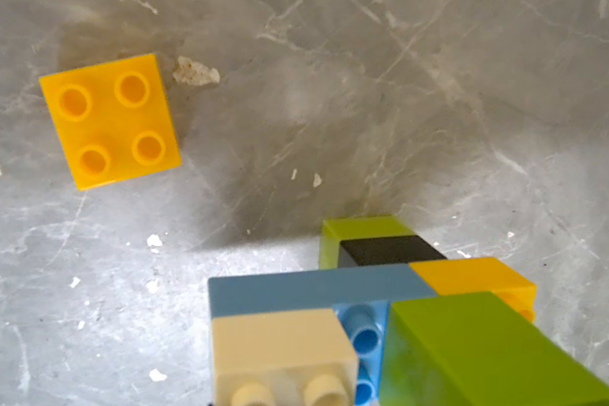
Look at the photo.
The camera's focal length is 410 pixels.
If the photo were rotated 90 degrees clockwise, which would be further left: the long blue brick @ (360, 292) or the yellow lego brick @ (108, 107)? the long blue brick
Which side should I shove the yellow lego brick @ (108, 107) from, right or left, so it slides out of the frame across the more distant side edge? left
Reading the objects left to right like words in a sentence, does the yellow lego brick @ (108, 107) come after or before the long blue brick @ (360, 292)? before
If fog creeps into the image from the bottom edge, which of the long blue brick @ (360, 292) or the yellow lego brick @ (108, 107) is swallowed first? the long blue brick
Suppose the lime green brick @ (487, 398) gets bumped leftward in the photo. Does that move it toward the centre? yes
Splitting the image down the middle and listing items per half, on which half's list, left or right, does the lime green brick @ (487, 398) appear? right
